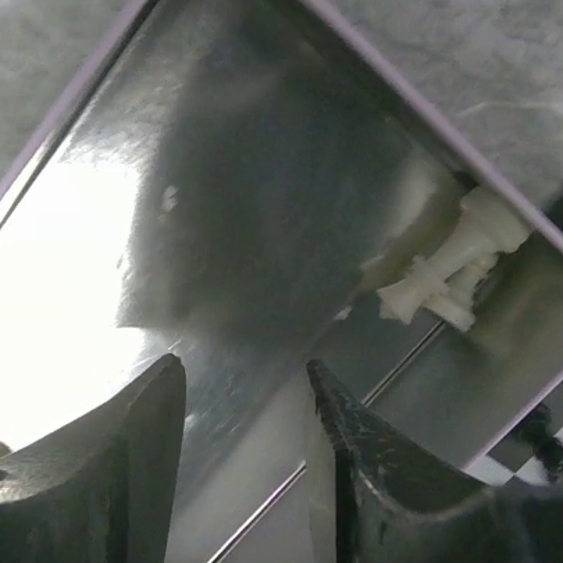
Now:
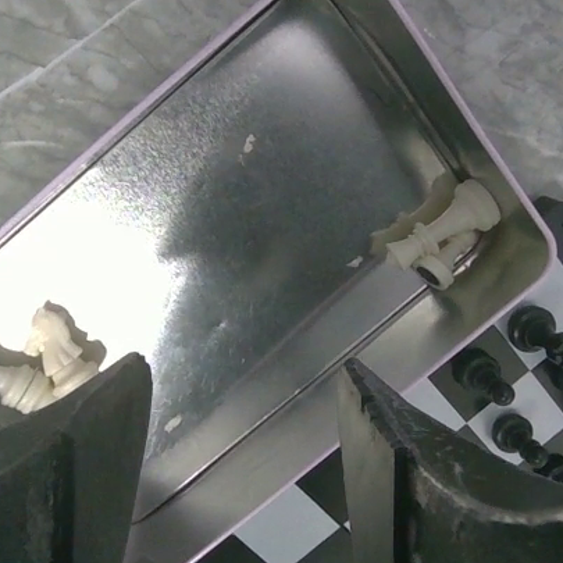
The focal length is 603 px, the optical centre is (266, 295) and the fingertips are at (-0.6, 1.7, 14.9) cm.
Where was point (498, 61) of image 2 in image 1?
[498, 8]
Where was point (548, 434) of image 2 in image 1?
out of view
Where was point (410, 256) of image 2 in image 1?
[411, 304]
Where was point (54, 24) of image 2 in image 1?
out of view
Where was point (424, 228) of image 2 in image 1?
[424, 264]
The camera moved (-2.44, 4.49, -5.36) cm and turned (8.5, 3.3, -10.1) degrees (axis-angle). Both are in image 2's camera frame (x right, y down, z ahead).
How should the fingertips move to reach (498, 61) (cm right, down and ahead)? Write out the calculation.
Same point in image 1: (498, 8)
Lens distortion: small
Corrected for the turn = (498, 8) rotated by (-8.5, -3.3, 10.1) degrees = (484, 154)
Disparity in y = 154 - 61 = 93 px
Pixels from centre = 154 - 295 = -141 px
Depth = (focal length * move down - pixels from centre * move ahead) / disparity = (603 * 4.49 - (-141) * (-5.36)) / 93 = (2707.47 - 755.76) / 93 = 1951.71 / 93 = 21.0 cm
Right of the camera = (x - centre x) * depth / focal length = (498 - 266) * 21.0 / 603 = 8.1 cm
Down from the camera = (y - centre y) * depth / focal length = (61 - 295) * 21.0 / 603 = -8.1 cm
From the fingertips = (right, down, depth) - fingertips = (8.1, -8.1, 21.0) - (-0.6, 1.7, 14.9) = (8.7, -9.8, 6.1) cm
Would the fingertips close on that exact spot? no
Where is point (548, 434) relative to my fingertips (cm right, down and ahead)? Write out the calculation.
Same point in image 1: out of view, so can't triangulate
Depth by eye ≈ 23.8 cm
Right of the camera = (x - centre x) * depth / focal length = (548 - 266) * 23.8 / 603 = 11.1 cm
Down from the camera = (y - centre y) * depth / focal length = (434 - 295) * 23.8 / 603 = 5.5 cm
From the fingertips = (right, down, depth) - fingertips = (11.1, 5.5, 23.8) - (-0.6, 1.7, 14.9) = (11.7, 3.8, 8.9) cm
Would the fingertips close on that exact spot? no
